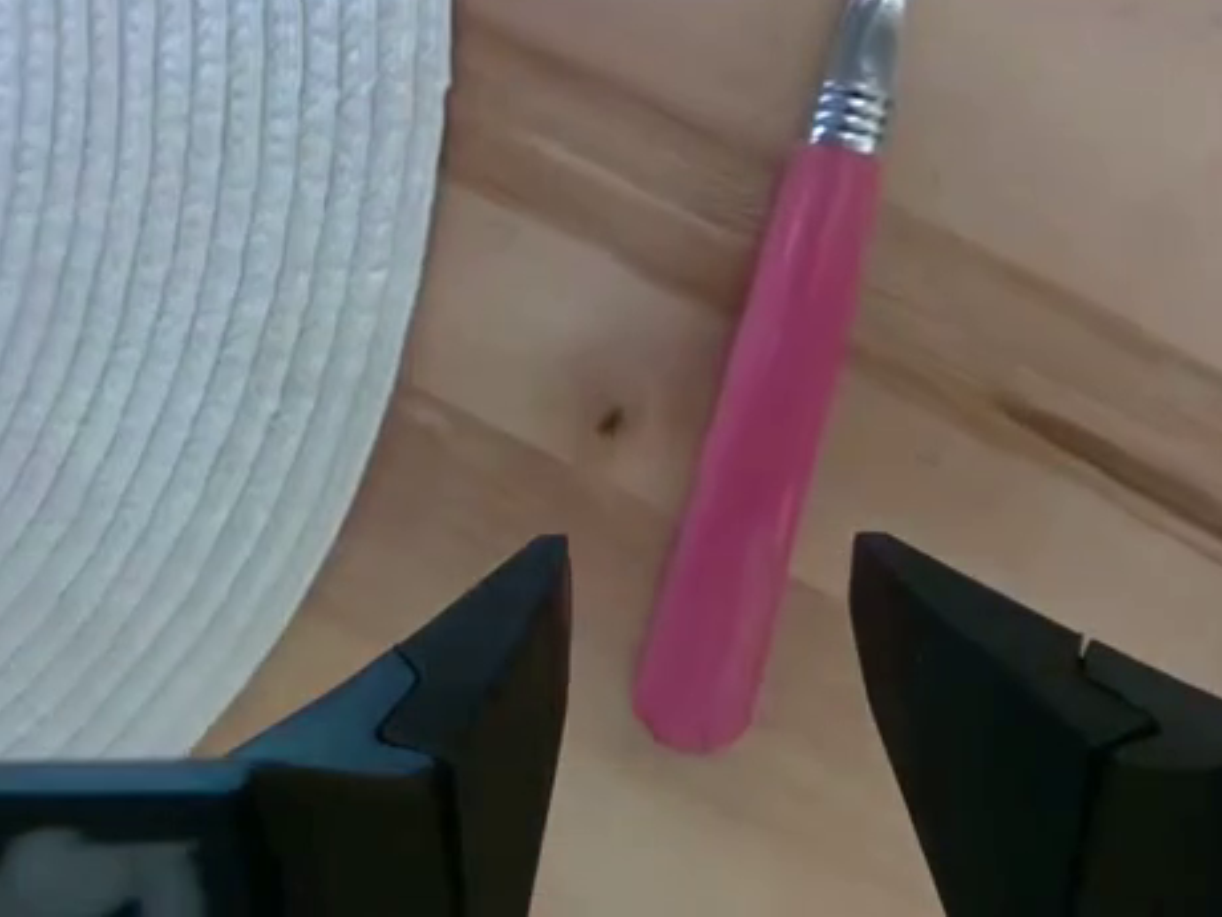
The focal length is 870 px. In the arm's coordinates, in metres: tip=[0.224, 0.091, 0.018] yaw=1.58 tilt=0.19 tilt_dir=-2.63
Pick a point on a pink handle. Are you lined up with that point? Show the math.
Pink handle: at (758, 415)
Going straight down, the gripper lands at: (732, 524)
Gap right in the image: about 0.003 m
Gap up in the image: about 0.017 m
Image right, in the arm's axes = (cos(yaw), sin(yaw)) = (cos(1.58), sin(1.58)) = (-0.009, 1.000)
Image up, in the arm's axes = (-sin(yaw), cos(yaw)) = (-1.000, -0.009)
Move = gap right * image right + gap up * image up = 0.003 * (-0.009, 1.000) + 0.017 * (-1.000, -0.009) = (-0.017, 0.003) m
Target = tip + move = (0.224, 0.091) + (-0.017, 0.003) = (0.207, 0.094) m
Length of the move = sqrt((-0.017)^2 + 0.003^2) = 0.017 m
Lined up (within 0.02 m)? 0.017 < 0.02, so yes
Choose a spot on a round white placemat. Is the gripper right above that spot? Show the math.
Round white placemat: at (96, 306)
Going straight down, the gripper lands at: (732, 524)
Gap right in the image: about -0.101 m
Gap up in the image: about 0.032 m
Image right, in the arm's axes = (cos(yaw), sin(yaw)) = (cos(1.58), sin(1.58)) = (-0.009, 1.000)
Image up, in the arm's axes = (-sin(yaw), cos(yaw)) = (-1.000, -0.009)
Move = gap right * image right + gap up * image up = -0.101 * (-0.009, 1.000) + 0.032 * (-1.000, -0.009) = (-0.031, -0.101) m
Target = tip + move = (0.224, 0.091) + (-0.031, -0.101) = (0.193, -0.010) m
Length of the move = sqrt((-0.031)^2 + (-0.101)^2) = 0.106 m
Lined up (within 0.02 m)? 0.106 >= 0.02, so no
